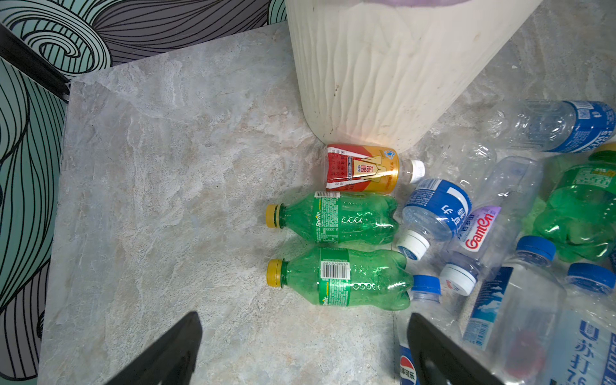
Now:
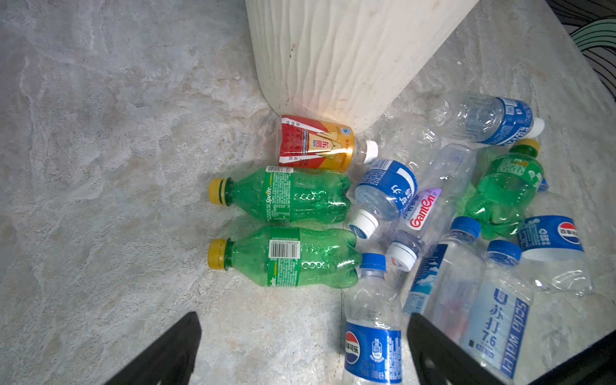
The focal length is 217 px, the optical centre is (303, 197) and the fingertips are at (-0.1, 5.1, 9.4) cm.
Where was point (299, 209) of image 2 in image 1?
[347, 231]
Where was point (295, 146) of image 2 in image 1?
[341, 172]
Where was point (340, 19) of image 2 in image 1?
[380, 63]
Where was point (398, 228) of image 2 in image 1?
[452, 249]
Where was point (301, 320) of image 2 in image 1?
[353, 340]
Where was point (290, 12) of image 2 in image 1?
[334, 62]
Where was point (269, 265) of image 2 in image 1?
[321, 284]
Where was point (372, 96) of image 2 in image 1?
[416, 119]
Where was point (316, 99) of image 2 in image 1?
[359, 128]
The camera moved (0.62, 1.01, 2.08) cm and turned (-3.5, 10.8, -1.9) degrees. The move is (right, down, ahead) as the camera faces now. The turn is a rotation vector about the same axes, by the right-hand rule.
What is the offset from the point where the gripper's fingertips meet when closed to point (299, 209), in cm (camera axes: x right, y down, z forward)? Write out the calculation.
In image 1: (347, 231)
Lens distortion: small
Corrected for the turn = (347, 231) rotated by (3.5, -10.8, 1.9) degrees = (304, 218)
Parallax in y = 218 − 209 = 9 px, too small to triangulate
Estimated depth ≈ 23.9 cm
Right of the camera = (x − centre x) × depth ÷ focal length = (299 − 303) × 23.9 ÷ 217 = -0.4 cm
Down from the camera = (y − centre y) × depth ÷ focal length = (209 − 197) × 23.9 ÷ 217 = 1.3 cm
From the fingertips = (right, down, depth) − fingertips = (-0.4, 1.3, 23.9) − (-0.1, 5.1, 9.4) = (-0.3, -3.8, 14.5) cm
Between the fingers? no
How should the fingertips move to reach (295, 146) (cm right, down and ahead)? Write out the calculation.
In image 1: (341, 172)
Lens distortion: small, but non-square pixels can throw off triangulation
Estimated depth ≈ 25.1 cm
Right of the camera ≈ -0.9 cm
Down from the camera ≈ -5.6 cm
From the fingertips = (right, down, depth) − fingertips = (-0.9, -5.6, 25.1) − (-0.1, 5.1, 9.4) = (-0.8, -10.7, 15.7) cm
Between the fingers? no
